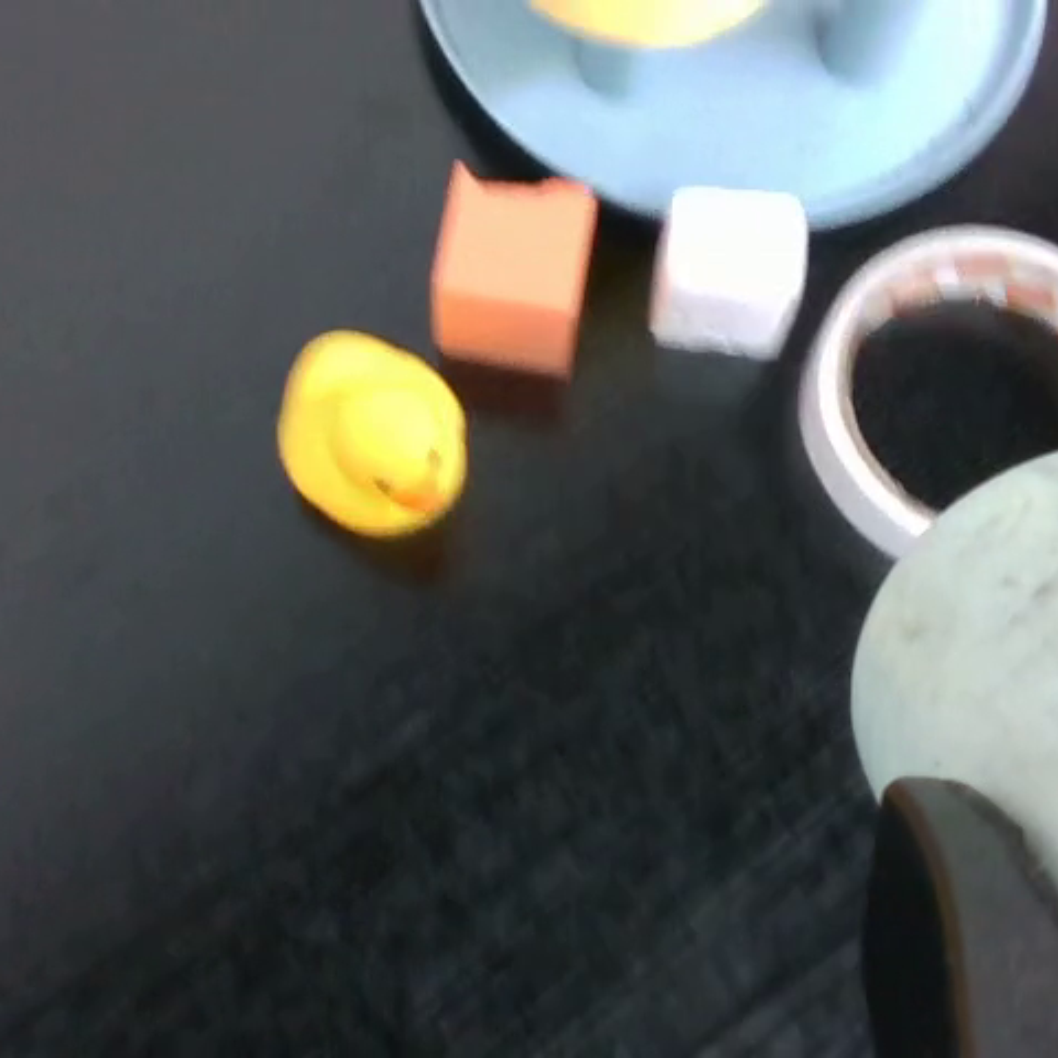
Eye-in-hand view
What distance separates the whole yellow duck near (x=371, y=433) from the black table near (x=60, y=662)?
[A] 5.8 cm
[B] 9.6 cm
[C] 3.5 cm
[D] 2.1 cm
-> B
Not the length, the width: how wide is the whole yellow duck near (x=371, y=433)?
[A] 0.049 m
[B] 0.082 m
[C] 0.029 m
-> A
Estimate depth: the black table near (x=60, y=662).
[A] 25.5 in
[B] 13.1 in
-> B
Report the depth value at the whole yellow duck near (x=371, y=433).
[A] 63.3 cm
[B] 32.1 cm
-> B
